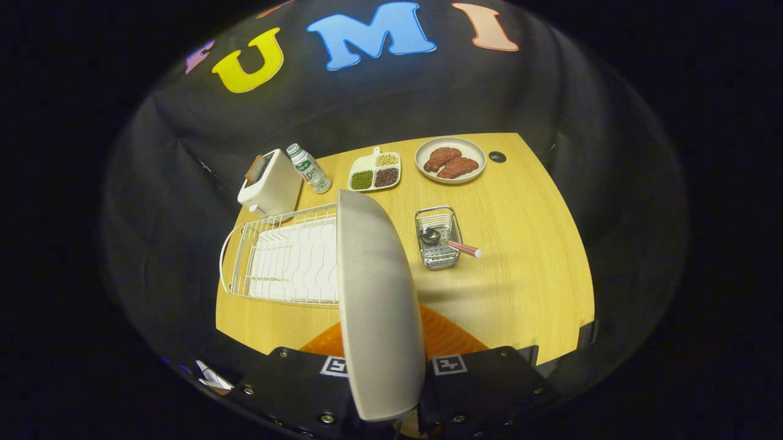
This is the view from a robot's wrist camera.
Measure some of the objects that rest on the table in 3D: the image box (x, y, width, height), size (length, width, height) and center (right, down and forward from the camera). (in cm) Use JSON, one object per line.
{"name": "metal wire basket", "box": [415, 206, 47, 64], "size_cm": [17.0, 8.2, 7.4], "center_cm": [9.4, 2.1, 39.9]}

